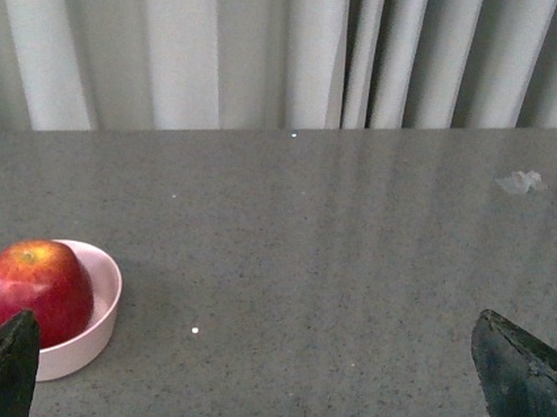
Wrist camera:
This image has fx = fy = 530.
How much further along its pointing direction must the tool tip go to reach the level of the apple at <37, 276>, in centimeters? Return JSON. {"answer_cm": 21.0}
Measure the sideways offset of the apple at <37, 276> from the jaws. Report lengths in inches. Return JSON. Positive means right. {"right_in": -5.1}
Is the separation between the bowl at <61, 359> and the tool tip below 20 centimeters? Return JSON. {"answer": false}
